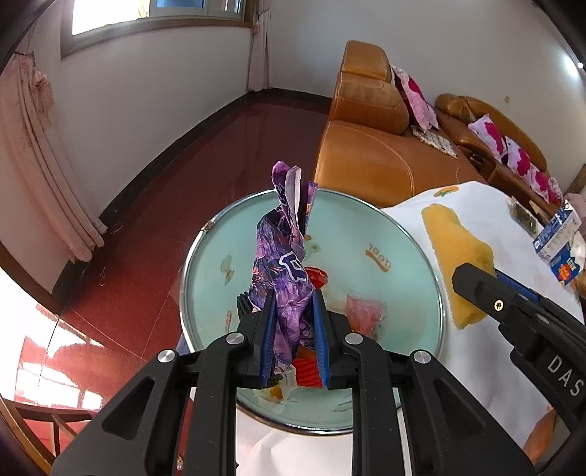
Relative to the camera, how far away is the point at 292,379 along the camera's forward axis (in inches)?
8.51

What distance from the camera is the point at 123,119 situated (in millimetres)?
713

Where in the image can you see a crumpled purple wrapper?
[285,257]

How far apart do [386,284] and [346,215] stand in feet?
0.305

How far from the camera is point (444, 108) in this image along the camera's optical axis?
1649 millimetres

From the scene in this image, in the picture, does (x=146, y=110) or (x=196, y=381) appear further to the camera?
(x=146, y=110)

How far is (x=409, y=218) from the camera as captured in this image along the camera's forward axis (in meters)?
0.295

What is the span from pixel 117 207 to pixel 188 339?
1.110 m

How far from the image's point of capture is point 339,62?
1767 millimetres

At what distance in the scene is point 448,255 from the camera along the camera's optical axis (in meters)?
0.114

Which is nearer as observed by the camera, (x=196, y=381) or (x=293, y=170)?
(x=196, y=381)

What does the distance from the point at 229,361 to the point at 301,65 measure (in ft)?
8.517

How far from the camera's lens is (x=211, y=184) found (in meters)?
1.164

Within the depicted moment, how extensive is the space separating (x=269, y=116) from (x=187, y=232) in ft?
4.906

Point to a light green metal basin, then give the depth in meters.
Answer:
(403, 257), 0.216 meters

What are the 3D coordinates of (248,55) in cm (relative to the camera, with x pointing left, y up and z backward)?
(43.3, 178.6, -160.1)

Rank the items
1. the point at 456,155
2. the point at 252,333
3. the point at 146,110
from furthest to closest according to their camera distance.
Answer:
the point at 456,155
the point at 146,110
the point at 252,333

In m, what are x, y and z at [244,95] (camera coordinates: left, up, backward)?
(0.496, 1.460, -1.900)

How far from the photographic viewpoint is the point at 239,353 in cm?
7.4
